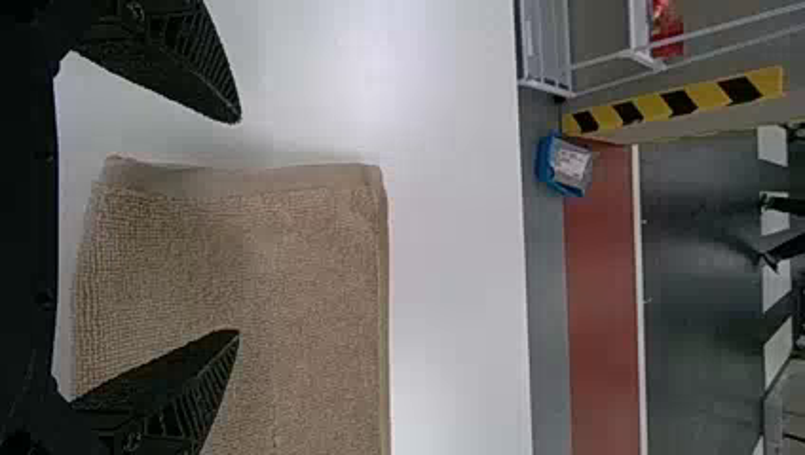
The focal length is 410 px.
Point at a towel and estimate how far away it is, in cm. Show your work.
Pixel: (243, 251)
Edge pixels: (74, 306), (388, 306)
Span in the image = 388 - 74 = 314 px
True span ≈ 17.0 cm
Depth = focal length · true span / span in the image = 410 · 17.0 / 314 = 22.2 cm
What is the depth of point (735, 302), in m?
4.182
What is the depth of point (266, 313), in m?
0.235
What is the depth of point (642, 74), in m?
1.644
